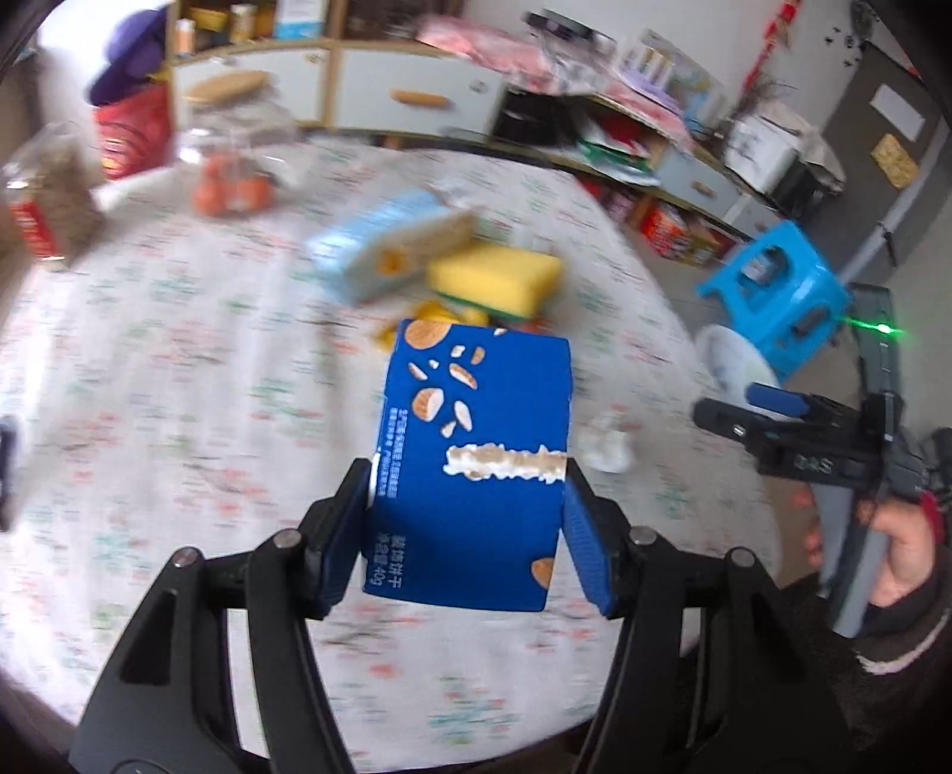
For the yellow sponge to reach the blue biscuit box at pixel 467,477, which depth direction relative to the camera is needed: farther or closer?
Closer.
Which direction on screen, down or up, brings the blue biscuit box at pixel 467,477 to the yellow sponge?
Up.
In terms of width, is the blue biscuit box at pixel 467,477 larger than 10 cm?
Nope.
